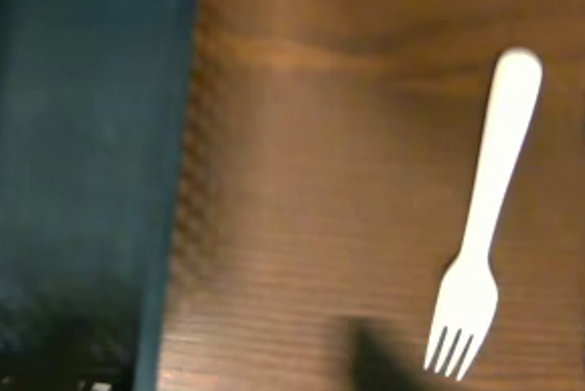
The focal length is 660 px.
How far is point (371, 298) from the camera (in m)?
0.307
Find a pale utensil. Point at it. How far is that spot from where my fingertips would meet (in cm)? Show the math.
Where the fingertips would meet: pixel (211, 364), depth ≈ 9.5 cm
Pale utensil: pixel (468, 288), depth ≈ 30.5 cm
Ahead = object depth - fingertip depth = 30.5 - 9.5 = 21.0 cm
Right of the fingertips ≈ 12.0 cm
Down from the fingertips ≈ 4.2 cm
Distance = √(ahead² + right² + down²) = √(21.0² + 12.0² + 4.2²) = 24.5 cm
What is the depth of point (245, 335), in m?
0.305
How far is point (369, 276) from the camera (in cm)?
30.9
